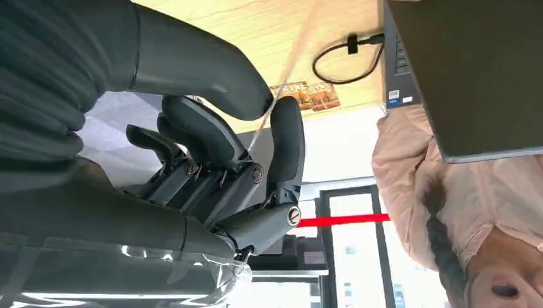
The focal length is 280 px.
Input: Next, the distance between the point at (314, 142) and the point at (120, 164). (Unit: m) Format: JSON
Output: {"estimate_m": 1.92}
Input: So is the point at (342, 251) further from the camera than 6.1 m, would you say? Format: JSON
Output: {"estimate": false}
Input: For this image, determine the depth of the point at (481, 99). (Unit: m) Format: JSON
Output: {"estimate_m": 0.16}
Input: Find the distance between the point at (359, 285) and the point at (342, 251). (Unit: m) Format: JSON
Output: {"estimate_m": 0.39}
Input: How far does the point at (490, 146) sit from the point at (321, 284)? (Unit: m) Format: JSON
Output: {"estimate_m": 3.33}
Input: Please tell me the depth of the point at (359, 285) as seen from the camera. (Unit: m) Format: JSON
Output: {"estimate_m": 3.04}
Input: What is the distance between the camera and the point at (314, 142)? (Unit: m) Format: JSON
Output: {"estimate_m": 2.29}
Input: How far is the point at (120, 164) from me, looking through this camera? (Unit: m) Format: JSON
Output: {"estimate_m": 2.73}
